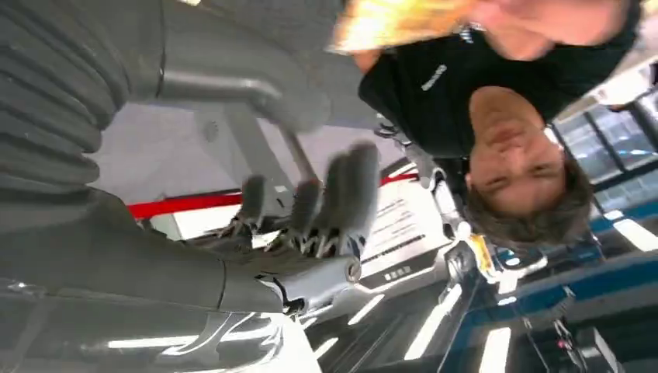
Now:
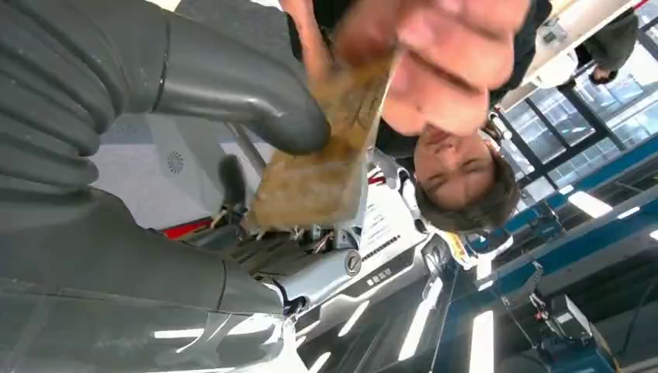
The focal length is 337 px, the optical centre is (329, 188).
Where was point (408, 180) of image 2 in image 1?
[444, 182]
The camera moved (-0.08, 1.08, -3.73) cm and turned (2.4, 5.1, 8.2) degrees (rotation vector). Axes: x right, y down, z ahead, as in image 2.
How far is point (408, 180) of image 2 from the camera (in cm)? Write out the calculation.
Match in image 1: (444, 182)
Lens distortion: small
Corrected for the turn = (444, 182) rotated by (-2.4, -5.1, -8.2) degrees = (410, 182)
Disparity in x = 410 - 408 = 2 px, too small to triangulate
Depth ≈ 178.2 cm
